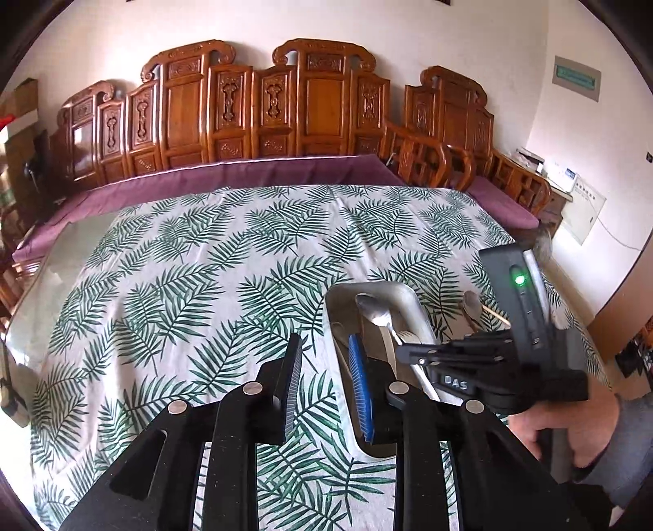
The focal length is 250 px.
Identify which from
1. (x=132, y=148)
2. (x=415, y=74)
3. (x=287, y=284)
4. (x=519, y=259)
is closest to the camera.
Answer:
(x=519, y=259)

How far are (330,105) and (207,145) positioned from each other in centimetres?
63.9

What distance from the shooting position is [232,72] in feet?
2.77

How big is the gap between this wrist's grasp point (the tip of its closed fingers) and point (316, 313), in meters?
0.22

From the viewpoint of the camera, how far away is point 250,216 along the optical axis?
0.51 meters

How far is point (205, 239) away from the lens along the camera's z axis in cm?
44.3

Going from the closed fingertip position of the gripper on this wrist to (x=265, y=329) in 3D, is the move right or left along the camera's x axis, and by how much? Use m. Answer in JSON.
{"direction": "left", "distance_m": 0.080}

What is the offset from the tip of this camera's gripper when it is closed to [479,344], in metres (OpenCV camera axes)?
(0.142, 0.026, 0.065)

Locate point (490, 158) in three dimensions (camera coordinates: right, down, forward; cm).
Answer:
(109.2, -79.7, 126.8)

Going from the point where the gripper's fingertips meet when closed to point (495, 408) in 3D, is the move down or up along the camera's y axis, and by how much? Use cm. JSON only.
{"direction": "down", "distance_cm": 4.5}

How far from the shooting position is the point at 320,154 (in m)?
1.17

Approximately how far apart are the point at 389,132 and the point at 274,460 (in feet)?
4.41

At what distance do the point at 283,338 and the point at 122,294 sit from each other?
298 millimetres

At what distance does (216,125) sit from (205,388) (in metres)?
1.20

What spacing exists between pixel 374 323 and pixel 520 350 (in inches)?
8.36

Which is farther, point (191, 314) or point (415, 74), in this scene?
point (415, 74)

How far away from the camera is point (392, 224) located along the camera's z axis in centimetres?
53.3

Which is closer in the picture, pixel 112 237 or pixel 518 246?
pixel 518 246

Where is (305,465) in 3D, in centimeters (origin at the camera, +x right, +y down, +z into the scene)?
(-2.2, 19.2, 20.5)

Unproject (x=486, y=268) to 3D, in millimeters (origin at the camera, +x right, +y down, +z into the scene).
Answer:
(97, -6, 130)

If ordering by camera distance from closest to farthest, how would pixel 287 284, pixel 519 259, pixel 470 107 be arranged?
pixel 519 259, pixel 287 284, pixel 470 107

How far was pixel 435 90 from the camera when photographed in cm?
104.3

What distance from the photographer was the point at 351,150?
3.882 ft

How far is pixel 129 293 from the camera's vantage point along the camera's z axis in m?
0.33

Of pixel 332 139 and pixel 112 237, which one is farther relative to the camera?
pixel 332 139

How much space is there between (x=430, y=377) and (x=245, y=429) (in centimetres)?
14.5

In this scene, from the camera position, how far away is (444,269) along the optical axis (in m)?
0.44
